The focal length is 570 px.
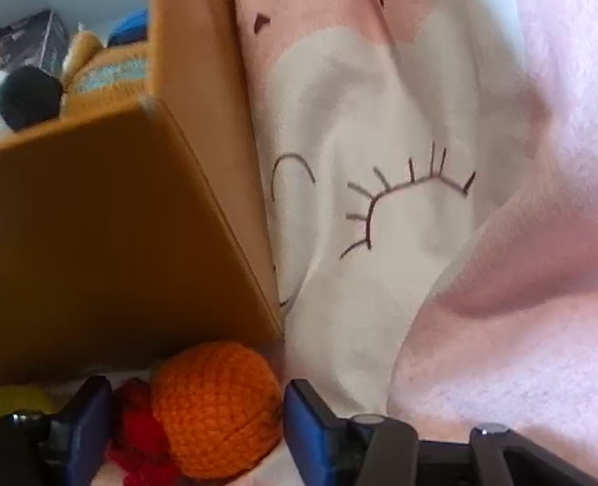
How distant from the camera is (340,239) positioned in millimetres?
193

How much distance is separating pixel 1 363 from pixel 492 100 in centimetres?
17.8

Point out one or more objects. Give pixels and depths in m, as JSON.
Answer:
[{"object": "soft crocheted toy", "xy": [214, 407], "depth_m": 0.142}]

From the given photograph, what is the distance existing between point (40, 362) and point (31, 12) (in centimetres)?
21.5

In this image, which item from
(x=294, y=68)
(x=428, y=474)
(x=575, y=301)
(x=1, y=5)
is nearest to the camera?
(x=428, y=474)

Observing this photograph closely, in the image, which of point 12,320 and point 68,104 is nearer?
point 12,320

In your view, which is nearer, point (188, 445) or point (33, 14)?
point (188, 445)

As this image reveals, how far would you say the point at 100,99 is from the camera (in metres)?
0.18

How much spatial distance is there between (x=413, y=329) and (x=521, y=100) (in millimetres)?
69

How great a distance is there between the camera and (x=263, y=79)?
22.2 cm

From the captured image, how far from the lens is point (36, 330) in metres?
0.15

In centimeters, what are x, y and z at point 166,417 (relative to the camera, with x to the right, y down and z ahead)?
(-3.4, 4.6, 14.2)

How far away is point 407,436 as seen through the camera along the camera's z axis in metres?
0.09

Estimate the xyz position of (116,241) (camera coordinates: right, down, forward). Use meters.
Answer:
(-0.041, -0.001, 0.123)

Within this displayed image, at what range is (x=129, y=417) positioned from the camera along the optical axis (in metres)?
0.14

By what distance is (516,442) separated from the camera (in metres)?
0.09

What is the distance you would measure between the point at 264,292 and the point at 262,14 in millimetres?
139

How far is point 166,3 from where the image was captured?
0.11 metres
